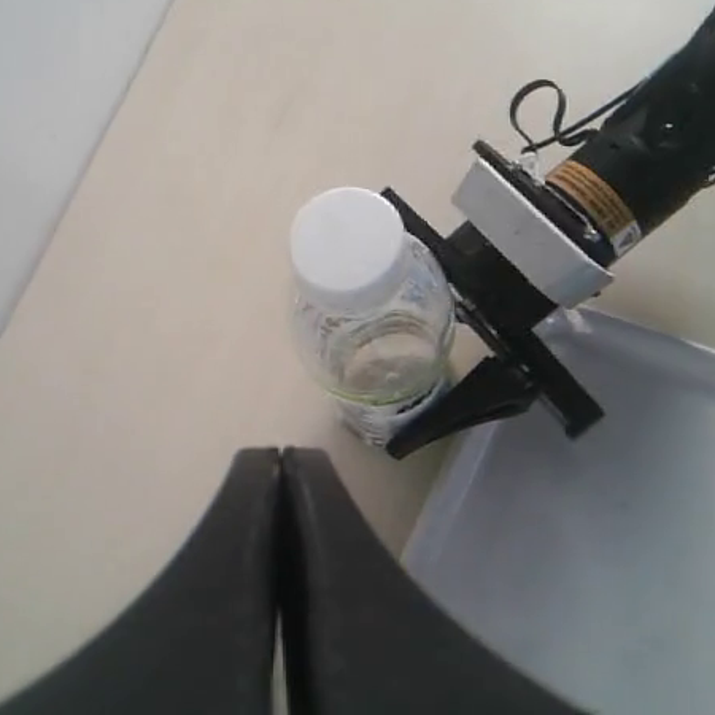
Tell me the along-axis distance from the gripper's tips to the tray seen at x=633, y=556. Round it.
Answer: 23 cm
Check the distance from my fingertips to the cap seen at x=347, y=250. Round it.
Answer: 14 cm
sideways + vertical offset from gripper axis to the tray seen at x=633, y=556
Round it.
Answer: Right: 18 cm, down: 19 cm
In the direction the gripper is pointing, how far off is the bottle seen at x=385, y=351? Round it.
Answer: 17 cm
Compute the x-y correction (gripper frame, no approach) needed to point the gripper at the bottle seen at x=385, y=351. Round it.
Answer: Right: 4 cm, down: 5 cm
